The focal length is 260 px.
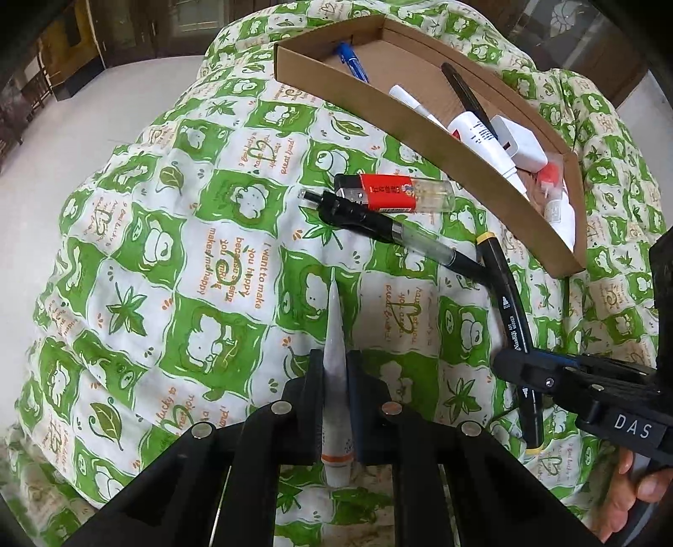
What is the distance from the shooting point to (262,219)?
123 mm

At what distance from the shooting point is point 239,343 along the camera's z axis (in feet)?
0.351

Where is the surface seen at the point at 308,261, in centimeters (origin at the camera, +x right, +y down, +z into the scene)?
(-1.2, -1.4, 12.5)

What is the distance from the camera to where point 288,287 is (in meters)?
0.119

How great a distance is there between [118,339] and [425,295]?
0.530ft

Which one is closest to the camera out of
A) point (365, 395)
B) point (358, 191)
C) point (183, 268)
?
point (365, 395)

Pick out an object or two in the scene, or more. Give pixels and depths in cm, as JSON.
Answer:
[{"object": "tray", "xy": [379, 114], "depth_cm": 14.8}, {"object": "flat white tube", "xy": [334, 337], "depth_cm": 11.0}, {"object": "red lighter", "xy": [390, 192], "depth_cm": 14.0}, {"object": "cloth", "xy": [168, 253], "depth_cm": 10.8}, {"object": "marker", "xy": [511, 307], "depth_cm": 12.9}, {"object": "black pen", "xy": [379, 223], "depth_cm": 13.1}]

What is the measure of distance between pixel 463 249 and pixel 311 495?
166 mm

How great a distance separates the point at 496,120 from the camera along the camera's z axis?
0.547 feet

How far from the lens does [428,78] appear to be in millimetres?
194

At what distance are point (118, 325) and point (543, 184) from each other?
34.6 cm

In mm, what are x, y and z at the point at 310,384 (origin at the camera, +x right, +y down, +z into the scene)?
(-8, 35, 91)

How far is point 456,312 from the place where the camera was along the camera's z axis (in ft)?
0.450

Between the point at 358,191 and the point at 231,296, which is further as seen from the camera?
the point at 358,191

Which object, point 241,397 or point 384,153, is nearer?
point 241,397

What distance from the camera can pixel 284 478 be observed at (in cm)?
9.1

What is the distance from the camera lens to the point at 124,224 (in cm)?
10.6

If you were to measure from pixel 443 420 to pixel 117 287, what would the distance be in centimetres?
18.3
